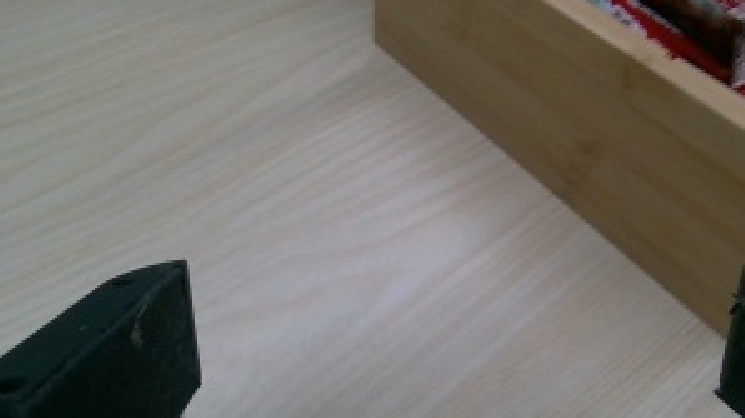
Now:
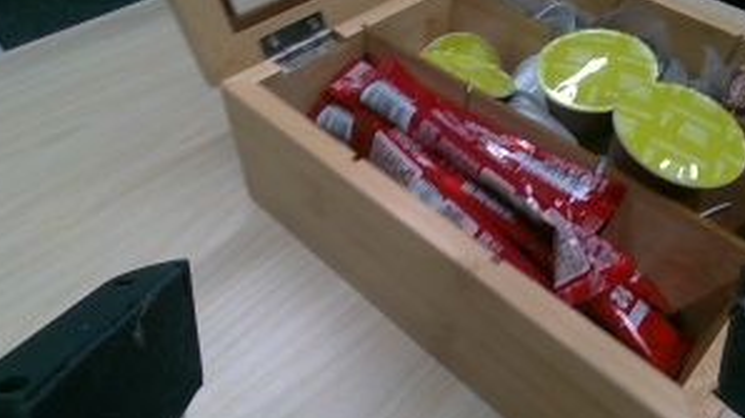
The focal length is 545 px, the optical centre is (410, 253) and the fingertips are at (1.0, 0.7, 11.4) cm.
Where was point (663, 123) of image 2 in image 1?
out of view
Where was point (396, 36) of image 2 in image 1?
out of view
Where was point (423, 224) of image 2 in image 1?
[592, 21]
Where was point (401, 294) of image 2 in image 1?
[539, 118]
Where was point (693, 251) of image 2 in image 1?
out of view
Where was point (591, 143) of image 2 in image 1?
out of view
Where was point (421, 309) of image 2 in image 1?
[561, 132]
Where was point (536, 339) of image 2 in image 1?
[708, 135]
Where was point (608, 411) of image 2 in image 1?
out of view
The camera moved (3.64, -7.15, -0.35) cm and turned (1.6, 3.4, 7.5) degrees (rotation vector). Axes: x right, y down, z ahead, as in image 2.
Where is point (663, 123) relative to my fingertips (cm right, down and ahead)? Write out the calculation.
In image 1: out of view, so can't triangulate
Depth by eye ≈ 21.0 cm
Right of the camera = (x - centre x) · depth / focal length = (663 - 410) · 21.0 / 545 = 9.7 cm
Down from the camera = (y - centre y) · depth / focal length = (123 - 253) · 21.0 / 545 = -5.0 cm
From the fingertips = (right, down, depth) - fingertips = (9.7, -5.0, 21.0) - (1.0, 0.7, 11.4) = (8.7, -5.7, 9.6) cm
Between the fingers? no
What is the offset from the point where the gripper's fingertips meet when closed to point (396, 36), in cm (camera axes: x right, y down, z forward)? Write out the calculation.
In image 1: out of view, so can't triangulate
Depth by eye ≈ 29.3 cm
Right of the camera = (x - centre x) · depth / focal length = (396 - 410) · 29.3 / 545 = -0.8 cm
Down from the camera = (y - centre y) · depth / focal length = (36 - 253) · 29.3 / 545 = -11.7 cm
From the fingertips = (right, down, depth) - fingertips = (-0.8, -11.7, 29.3) - (1.0, 0.7, 11.4) = (-1.8, -12.4, 17.9) cm
Between the fingers? no
